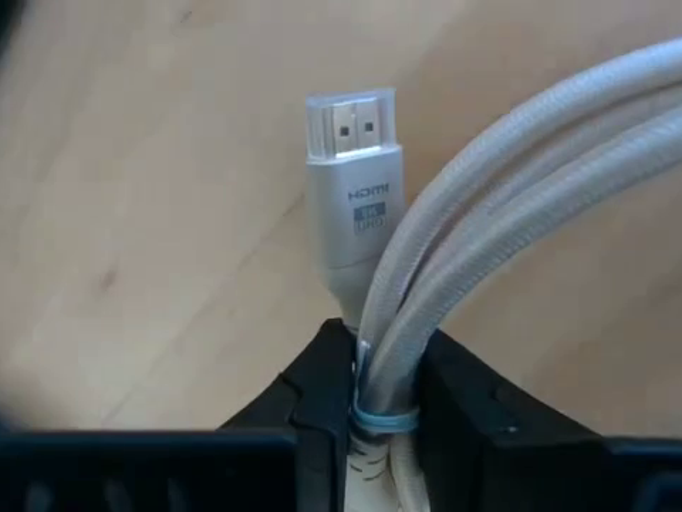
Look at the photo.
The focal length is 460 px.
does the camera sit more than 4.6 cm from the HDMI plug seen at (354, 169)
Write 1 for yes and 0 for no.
1
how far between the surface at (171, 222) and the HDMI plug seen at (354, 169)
roughly 7 cm
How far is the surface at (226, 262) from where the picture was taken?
roughly 14 cm
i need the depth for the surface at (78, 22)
roughly 12 cm
